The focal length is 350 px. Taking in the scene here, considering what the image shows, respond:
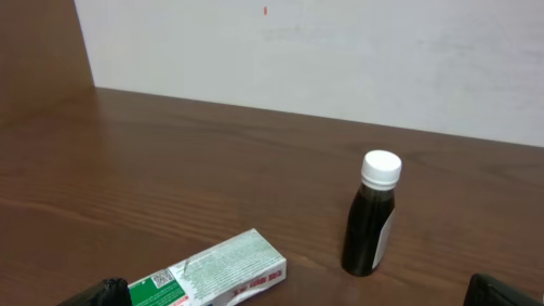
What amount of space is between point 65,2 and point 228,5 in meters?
0.296

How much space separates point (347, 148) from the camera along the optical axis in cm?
52.5

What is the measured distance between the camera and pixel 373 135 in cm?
56.3

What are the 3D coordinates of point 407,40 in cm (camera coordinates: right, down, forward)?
(20.4, -16.9, 52.4)

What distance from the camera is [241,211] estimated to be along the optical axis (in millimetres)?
391

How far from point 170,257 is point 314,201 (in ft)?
0.559

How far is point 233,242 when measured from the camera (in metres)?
0.305

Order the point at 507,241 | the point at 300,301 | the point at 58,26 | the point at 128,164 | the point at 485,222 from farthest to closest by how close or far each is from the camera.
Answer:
the point at 58,26, the point at 128,164, the point at 485,222, the point at 507,241, the point at 300,301

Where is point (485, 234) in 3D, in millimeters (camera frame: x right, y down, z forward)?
(231, 88, 363)

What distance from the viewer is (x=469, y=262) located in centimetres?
32.6

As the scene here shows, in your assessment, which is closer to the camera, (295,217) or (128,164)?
(295,217)

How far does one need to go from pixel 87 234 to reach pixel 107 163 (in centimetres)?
14.0

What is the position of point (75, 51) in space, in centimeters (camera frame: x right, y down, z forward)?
(-36.1, -18.6, 67.1)

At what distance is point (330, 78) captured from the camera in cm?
58.4

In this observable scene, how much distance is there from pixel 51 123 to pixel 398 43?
0.559 m

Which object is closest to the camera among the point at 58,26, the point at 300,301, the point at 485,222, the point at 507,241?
the point at 300,301

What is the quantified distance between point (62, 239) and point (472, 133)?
0.585 metres

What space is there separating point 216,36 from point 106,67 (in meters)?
0.246

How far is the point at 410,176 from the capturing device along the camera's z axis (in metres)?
0.460

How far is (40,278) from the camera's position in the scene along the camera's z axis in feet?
1.007

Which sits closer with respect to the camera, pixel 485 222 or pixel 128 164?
pixel 485 222

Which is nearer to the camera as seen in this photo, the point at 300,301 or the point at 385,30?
the point at 300,301

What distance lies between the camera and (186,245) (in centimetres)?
34.2
